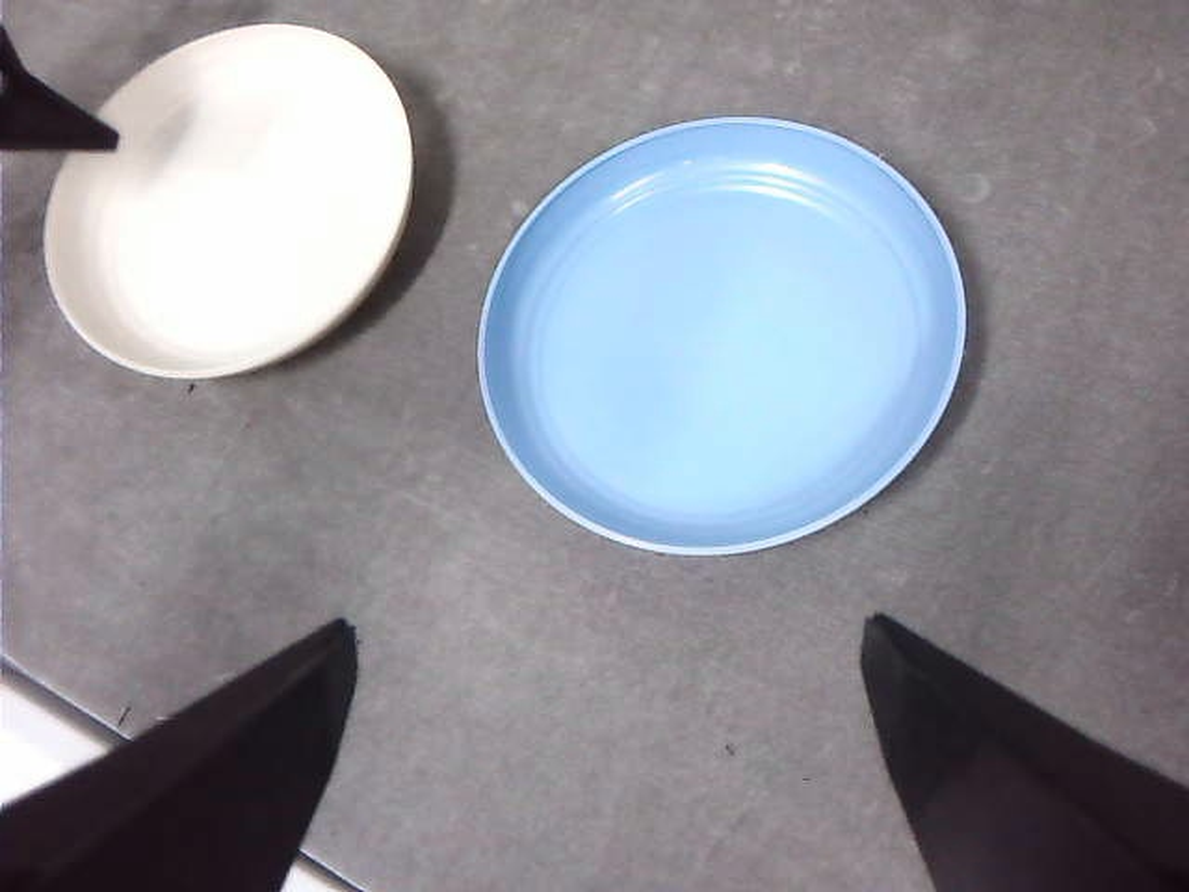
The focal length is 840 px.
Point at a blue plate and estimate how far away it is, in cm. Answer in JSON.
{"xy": [723, 335], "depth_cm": 37.0}
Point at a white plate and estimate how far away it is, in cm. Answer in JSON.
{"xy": [233, 196], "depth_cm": 45.0}
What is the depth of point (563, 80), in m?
0.442
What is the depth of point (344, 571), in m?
0.373
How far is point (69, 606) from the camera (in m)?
0.398
